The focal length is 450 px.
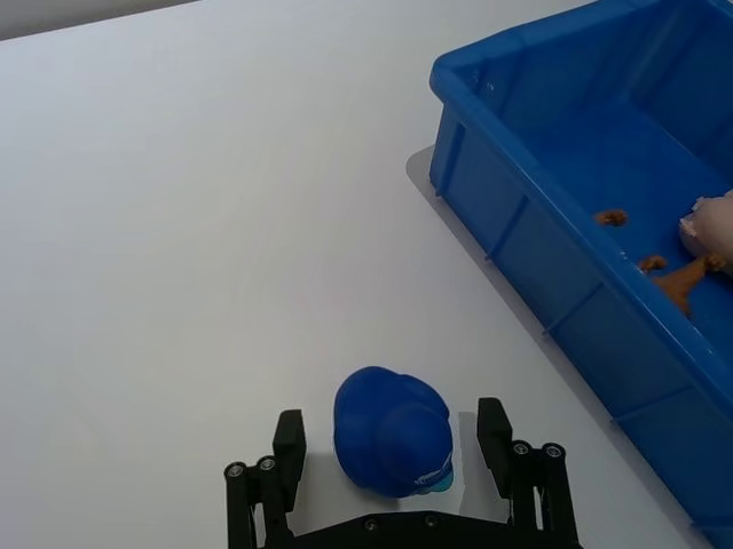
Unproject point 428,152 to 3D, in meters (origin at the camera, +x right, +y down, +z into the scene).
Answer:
(0.036, -0.068, 0.267)

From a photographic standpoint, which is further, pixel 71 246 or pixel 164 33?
pixel 164 33

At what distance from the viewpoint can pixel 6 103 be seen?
0.844 feet

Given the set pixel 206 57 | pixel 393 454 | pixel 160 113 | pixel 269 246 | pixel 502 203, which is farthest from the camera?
pixel 206 57

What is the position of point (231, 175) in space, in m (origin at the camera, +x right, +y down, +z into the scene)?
(-0.075, -0.051, 0.247)

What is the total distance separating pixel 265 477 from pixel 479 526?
72 millimetres

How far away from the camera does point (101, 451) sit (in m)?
0.176

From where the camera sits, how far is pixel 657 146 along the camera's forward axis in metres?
0.277

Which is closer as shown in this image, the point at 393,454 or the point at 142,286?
the point at 393,454

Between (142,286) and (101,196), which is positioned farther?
(101,196)

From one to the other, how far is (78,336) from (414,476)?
15.6cm

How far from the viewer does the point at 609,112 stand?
11.36 inches

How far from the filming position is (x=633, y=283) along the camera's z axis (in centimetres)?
14.5

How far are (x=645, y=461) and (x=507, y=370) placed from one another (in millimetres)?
67

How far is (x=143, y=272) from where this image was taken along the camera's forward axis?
215mm

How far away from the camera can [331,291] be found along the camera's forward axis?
0.718ft

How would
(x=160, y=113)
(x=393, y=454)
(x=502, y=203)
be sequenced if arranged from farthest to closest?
(x=160, y=113)
(x=502, y=203)
(x=393, y=454)

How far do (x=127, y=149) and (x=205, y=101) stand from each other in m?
0.055

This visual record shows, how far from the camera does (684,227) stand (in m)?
0.228

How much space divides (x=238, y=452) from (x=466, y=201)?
0.512 feet

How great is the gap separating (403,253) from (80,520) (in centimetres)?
17.3

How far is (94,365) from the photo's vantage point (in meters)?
0.191

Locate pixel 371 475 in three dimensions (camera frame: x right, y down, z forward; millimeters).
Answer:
(1, 72, 156)
